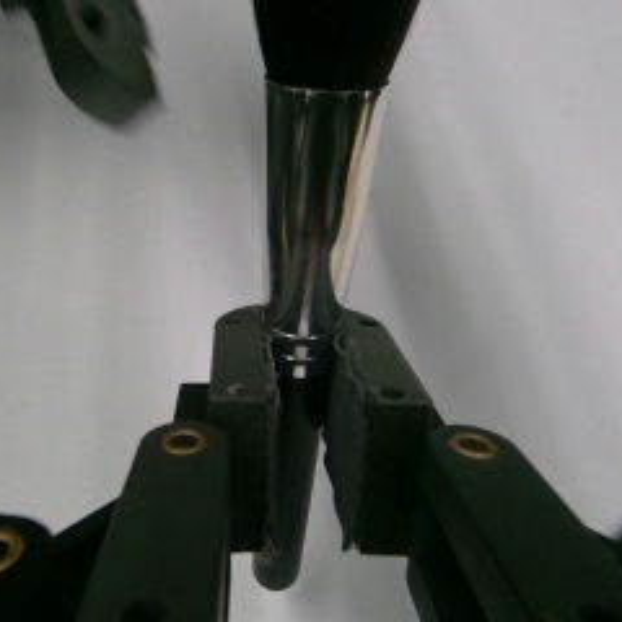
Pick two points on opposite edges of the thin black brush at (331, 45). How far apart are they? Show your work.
Real span ~ 1.6 cm
Edge pixels: (263, 45), (400, 45)
Span in pixels = 400 - 263 = 137 px
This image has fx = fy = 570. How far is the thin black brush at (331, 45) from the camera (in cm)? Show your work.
Distance from the camera = focal length * real span / span in pixels = 570 * 1.6 / 137 = 6.7 cm
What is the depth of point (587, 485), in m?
0.170
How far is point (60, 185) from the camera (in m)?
0.226
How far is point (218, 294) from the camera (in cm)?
20.3
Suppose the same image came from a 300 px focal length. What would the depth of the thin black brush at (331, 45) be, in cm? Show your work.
Distance from the camera = focal length * real span / span in pixels = 300 * 1.6 / 137 = 3.5 cm
